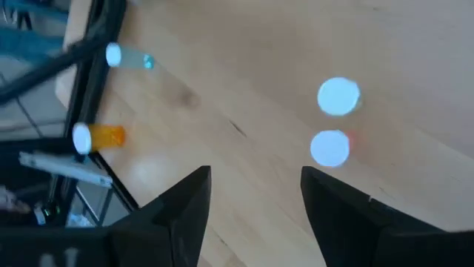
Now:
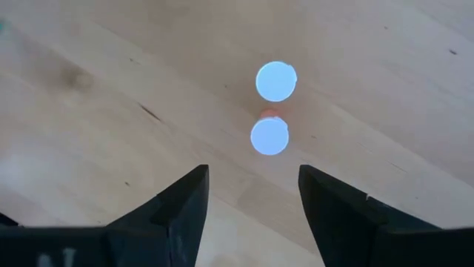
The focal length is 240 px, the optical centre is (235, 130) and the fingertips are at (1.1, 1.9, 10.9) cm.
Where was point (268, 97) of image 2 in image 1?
[330, 111]
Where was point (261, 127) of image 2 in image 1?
[320, 138]
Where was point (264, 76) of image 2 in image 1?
[326, 91]
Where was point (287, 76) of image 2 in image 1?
[349, 91]
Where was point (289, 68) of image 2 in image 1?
[351, 83]
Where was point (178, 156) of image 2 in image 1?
[257, 169]
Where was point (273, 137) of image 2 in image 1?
[332, 149]
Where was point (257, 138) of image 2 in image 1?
[316, 149]
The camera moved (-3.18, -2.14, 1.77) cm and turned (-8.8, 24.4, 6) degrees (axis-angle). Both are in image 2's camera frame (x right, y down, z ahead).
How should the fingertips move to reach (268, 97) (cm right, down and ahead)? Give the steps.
Match in image 1: (330, 111)
Lens distortion: small
With the camera's turn undone = (330, 111) rotated by (8.8, -24.4, -6) degrees = (220, 71)
Parallax in x = 220 − 268 = -48 px
Pixels from centre = 220 − 235 = -15 px
Depth = (focal length × move right − pixels from centre × move ahead) / parallax = (240 × (-3.18) − (-15) × 1.77) / (-48) = (-763.2 − (-26.55)) / (-48) = -736.65 / (-48) = 15.3 cm
Right of the camera = (x − centre x) × depth / focal length = (268 − 235) × 15.3 / 240 = 2.1 cm
Down from the camera = (y − centre y) × depth / focal length = (97 − 130) × 15.3 / 240 = -2.1 cm
Offset = (right, down, depth) − fingertips = (2.1, -2.1, 15.3) − (1.1, 1.9, 10.9) = (1.0, -4.0, 4.4) cm
Between the fingers? no
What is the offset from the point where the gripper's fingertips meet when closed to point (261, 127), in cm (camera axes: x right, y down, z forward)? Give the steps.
Match in image 1: (320, 138)
Lens distortion: small
With the camera's turn undone = (320, 138) rotated by (8.8, -24.4, -6) degrees = (213, 98)
Parallax in x = 213 − 261 = -48 px
Pixels from centre = 213 − 235 = -22 px
Depth = (focal length × move right − pixels from centre × move ahead) / parallax = (240 × (-3.18) − (-22) × 1.77) / (-48) = (-763.2 − (-38.94)) / (-48) = -724.26 / (-48) = 15.1 cm
Right of the camera = (x − centre x) × depth / focal length = (261 − 235) × 15.1 / 240 = 1.6 cm
Down from the camera = (y − centre y) × depth / focal length = (127 − 130) × 15.1 / 240 = -0.2 cm
Offset = (right, down, depth) − fingertips = (1.6, -0.2, 15.1) − (1.1, 1.9, 10.9) = (0.5, -2.1, 4.2) cm
Between the fingers? no
